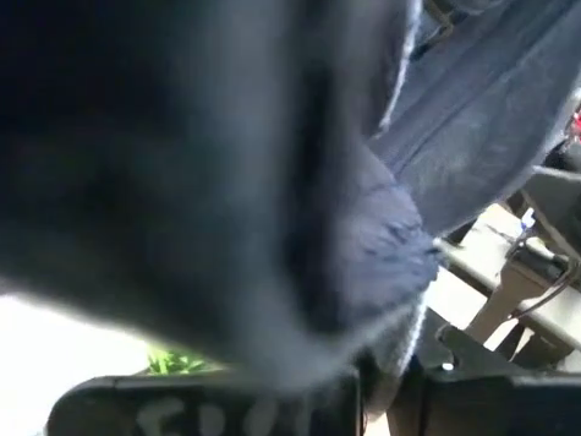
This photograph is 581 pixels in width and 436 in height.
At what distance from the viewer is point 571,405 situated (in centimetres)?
3.4

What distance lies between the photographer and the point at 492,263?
1.09m

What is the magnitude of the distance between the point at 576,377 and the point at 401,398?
1.63 inches

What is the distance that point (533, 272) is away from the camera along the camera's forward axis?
55.9cm

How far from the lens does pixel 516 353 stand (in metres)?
1.14

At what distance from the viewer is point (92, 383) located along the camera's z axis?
0.04 m

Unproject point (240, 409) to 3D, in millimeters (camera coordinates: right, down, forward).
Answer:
(-5, 18, 37)

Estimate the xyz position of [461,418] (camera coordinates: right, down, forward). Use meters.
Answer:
(0.021, 0.025, 0.046)

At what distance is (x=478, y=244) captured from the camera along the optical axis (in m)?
1.17

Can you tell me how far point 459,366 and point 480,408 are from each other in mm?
16

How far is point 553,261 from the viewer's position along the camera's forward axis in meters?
0.56

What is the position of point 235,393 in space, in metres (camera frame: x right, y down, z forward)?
(-0.005, 0.016, 0.037)

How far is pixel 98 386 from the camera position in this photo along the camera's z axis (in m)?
0.04

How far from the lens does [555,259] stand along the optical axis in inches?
22.05
